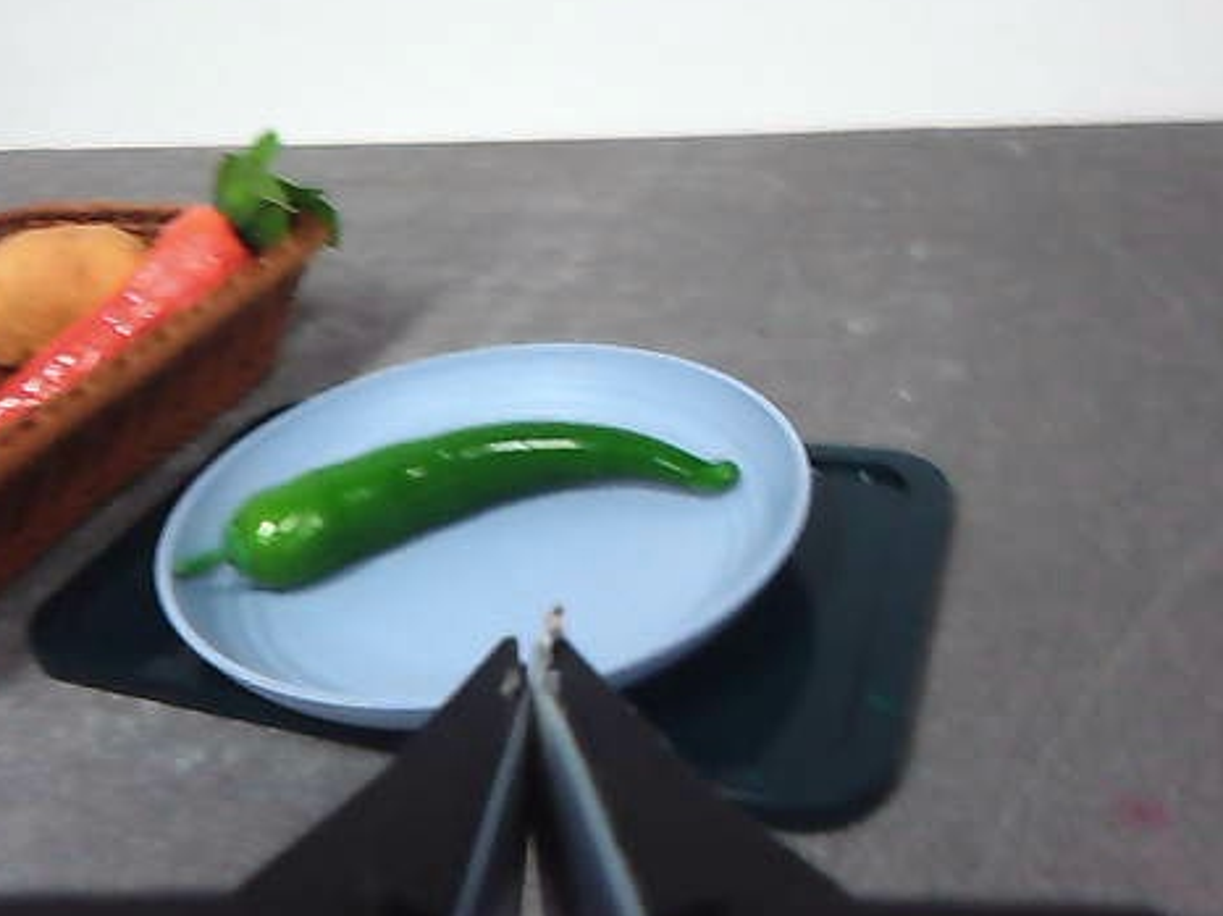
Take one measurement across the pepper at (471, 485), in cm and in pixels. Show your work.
Actual size ≈ 14.4 cm
Edges: (221, 543), (664, 442)
Apparent size = √((664 − 221)² + (543 − 442)²) = 454 px
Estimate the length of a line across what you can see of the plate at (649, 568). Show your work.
Actual size ≈ 19.0 cm
Edges: (159, 597), (807, 463)
Apparent size = √((807 − 159)² + (597 − 463)²) = 662 px
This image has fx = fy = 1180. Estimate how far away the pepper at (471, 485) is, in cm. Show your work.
Depth = focal length × actual size ÷ apparent size = 1180 × 14.4 ÷ 454 = 37.4 cm
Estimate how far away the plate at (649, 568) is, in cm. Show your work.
Depth = focal length × actual size ÷ apparent size = 1180 × 19.0 ÷ 662 = 33.9 cm
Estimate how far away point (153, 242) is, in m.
0.535
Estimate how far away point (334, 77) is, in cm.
81.5
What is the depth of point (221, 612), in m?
0.355
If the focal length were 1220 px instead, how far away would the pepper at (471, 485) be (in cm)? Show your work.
Depth = focal length × actual size ÷ apparent size = 1220 × 14.4 ÷ 454 = 38.7 cm
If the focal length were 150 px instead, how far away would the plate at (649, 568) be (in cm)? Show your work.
Depth = focal length × actual size ÷ apparent size = 150 × 19.0 ÷ 662 = 4.3 cm
